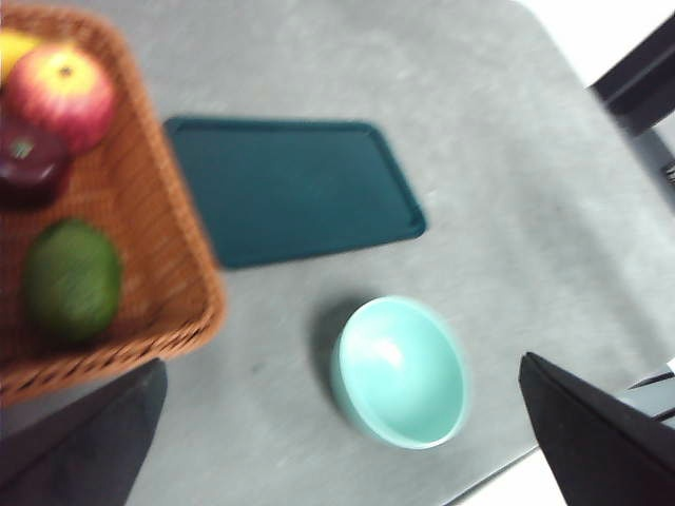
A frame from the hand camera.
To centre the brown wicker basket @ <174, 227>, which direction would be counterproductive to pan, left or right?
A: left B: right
B

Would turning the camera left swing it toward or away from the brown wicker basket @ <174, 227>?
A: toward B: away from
A

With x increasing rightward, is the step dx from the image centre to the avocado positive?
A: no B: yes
A

